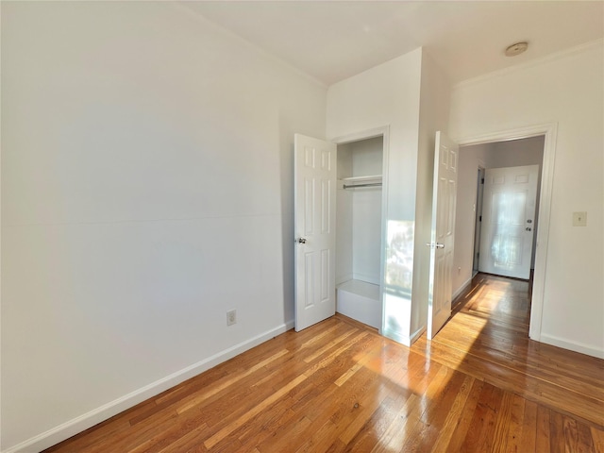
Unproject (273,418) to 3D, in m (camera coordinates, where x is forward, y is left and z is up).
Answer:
(1.59, 0.18, -1.21)

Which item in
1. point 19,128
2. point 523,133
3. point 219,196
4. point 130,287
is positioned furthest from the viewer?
point 523,133

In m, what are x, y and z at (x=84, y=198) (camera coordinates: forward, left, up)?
(1.43, 1.24, 0.16)

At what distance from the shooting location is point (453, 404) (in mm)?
1679

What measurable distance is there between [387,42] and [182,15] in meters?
1.59

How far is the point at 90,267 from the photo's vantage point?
4.83 feet

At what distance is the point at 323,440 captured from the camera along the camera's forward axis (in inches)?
56.4

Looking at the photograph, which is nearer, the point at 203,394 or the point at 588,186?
the point at 203,394

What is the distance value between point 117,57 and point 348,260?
3043 mm

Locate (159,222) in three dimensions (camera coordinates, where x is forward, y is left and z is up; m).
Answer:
(1.72, 0.98, 0.03)

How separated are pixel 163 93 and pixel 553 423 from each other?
10.6 feet

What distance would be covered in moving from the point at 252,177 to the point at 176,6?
1253mm

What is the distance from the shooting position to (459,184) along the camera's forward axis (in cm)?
348

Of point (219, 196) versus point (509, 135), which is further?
point (509, 135)

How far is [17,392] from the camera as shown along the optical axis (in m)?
1.30

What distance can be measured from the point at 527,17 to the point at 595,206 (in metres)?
1.61

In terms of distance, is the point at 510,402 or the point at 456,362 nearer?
the point at 510,402

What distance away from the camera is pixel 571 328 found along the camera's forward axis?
2.28 metres

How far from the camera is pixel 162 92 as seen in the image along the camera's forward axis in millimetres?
1693

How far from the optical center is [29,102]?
1.26 metres

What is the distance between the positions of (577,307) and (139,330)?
11.8ft

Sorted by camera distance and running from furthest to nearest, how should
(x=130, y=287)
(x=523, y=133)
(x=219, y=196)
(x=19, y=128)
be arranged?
(x=523, y=133) → (x=219, y=196) → (x=130, y=287) → (x=19, y=128)

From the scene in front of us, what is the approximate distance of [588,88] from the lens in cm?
210
